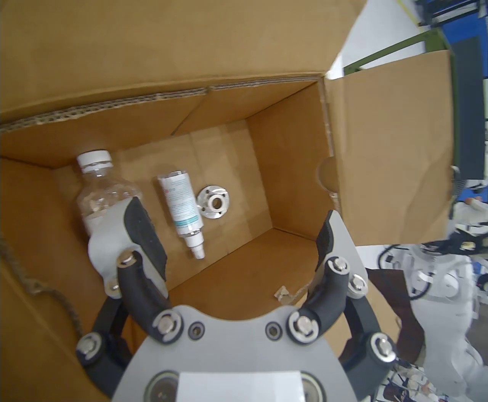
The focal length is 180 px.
Prompt: What's the small white spray bottle's width? Roughly is fine.
Response: About 0.04 metres across.

Prompt: between the round metal flange and the small white spray bottle which is further from camera
Response: The round metal flange.

